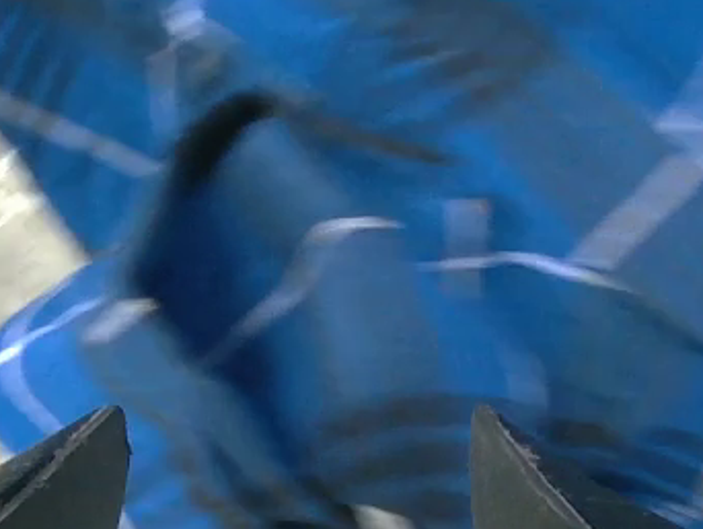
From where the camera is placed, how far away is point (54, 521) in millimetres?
105

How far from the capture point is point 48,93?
0.282 metres

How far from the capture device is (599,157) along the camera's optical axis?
0.680ft

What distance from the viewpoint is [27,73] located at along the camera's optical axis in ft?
0.927

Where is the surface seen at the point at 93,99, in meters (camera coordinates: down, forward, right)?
(-0.055, 0.275, -0.087)

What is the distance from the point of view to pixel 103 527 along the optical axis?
0.421 ft

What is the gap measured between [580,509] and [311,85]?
15.0 cm

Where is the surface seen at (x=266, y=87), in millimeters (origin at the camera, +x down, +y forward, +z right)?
(-47, 220, -23)

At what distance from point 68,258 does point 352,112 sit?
0.564 feet

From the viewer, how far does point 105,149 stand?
0.279m

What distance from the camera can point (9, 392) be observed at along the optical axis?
20.1 cm

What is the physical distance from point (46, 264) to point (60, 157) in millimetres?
67

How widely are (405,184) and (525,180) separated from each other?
0.099 feet

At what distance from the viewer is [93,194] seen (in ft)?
0.942

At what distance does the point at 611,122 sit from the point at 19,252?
0.815 ft

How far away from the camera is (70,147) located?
28.6 centimetres

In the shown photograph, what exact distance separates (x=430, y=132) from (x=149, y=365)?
92mm

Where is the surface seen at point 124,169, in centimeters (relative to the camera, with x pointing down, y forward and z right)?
(-3.2, 27.8, -7.8)
